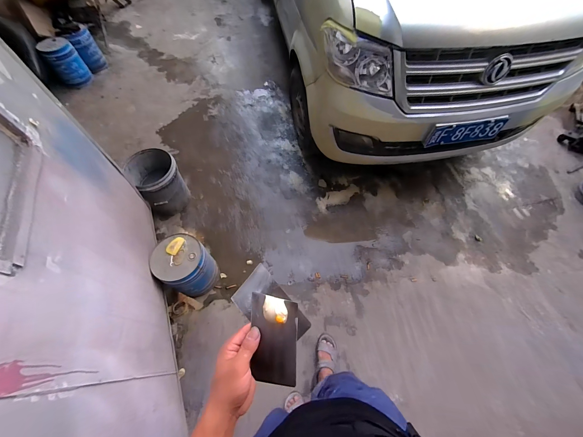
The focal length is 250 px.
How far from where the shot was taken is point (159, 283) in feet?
4.25

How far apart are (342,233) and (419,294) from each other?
620 mm

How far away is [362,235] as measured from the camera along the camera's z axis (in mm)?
1718

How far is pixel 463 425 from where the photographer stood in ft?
3.65

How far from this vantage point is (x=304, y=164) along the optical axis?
6.813 ft

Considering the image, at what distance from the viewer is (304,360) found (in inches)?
49.95

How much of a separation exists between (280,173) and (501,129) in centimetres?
145.7

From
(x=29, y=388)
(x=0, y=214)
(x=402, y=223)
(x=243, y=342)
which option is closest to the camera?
(x=243, y=342)

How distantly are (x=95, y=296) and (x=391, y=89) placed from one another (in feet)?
4.75

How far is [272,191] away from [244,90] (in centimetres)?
138.7

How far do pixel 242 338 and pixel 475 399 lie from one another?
143.7 centimetres

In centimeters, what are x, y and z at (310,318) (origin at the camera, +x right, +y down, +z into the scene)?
(11.1, 57.9, 143.1)

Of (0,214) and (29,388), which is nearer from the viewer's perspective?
(29,388)

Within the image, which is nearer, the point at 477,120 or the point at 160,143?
the point at 477,120

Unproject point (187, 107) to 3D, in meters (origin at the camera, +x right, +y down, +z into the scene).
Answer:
(-1.048, -1.120, 2.484)

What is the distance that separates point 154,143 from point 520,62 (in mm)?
2523

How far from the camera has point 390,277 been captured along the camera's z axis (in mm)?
1603

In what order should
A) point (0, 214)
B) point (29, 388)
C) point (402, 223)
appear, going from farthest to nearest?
point (402, 223) > point (0, 214) > point (29, 388)

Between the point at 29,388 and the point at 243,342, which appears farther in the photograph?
the point at 29,388

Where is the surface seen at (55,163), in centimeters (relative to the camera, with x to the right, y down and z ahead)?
(-77.2, -18.0, 80.6)

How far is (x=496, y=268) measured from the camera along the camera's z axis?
165.6 cm

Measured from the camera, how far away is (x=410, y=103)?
3.995 ft

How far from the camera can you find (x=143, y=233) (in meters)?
1.32
